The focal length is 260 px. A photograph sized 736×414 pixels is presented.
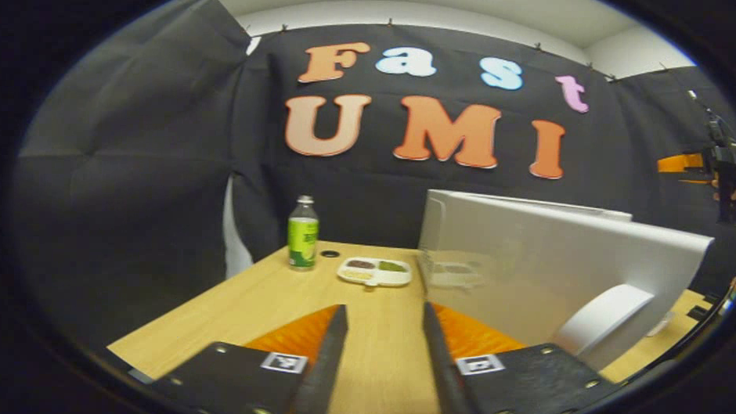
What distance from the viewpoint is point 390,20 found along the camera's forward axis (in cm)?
87.2

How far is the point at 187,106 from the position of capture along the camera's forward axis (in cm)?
66.9

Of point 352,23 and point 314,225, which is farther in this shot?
point 352,23

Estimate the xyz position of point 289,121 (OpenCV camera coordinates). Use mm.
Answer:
(-319, -390, 922)

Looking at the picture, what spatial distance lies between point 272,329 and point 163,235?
2.083ft

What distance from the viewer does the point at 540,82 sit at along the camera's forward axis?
30.50 inches

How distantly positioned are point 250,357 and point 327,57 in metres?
1.149

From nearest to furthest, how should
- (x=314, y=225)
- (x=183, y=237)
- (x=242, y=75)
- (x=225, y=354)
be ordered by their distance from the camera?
1. (x=225, y=354)
2. (x=314, y=225)
3. (x=183, y=237)
4. (x=242, y=75)

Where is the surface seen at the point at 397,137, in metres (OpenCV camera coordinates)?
(0.105, -0.289, 0.876)

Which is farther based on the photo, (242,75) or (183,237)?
(242,75)

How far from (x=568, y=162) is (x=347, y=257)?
1000 mm

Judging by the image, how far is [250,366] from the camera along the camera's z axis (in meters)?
0.063

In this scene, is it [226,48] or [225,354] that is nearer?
[225,354]

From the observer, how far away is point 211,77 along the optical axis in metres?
0.752

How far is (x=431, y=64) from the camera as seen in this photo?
839 mm

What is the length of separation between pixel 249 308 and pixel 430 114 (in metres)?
0.872

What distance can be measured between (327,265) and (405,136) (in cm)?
58.1

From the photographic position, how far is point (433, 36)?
0.832 m

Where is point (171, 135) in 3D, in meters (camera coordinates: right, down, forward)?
(-0.668, -0.276, 0.619)

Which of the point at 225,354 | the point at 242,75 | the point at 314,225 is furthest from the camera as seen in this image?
the point at 242,75

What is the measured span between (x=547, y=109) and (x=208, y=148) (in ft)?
4.594

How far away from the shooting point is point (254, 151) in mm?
979

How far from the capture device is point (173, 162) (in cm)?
64.6
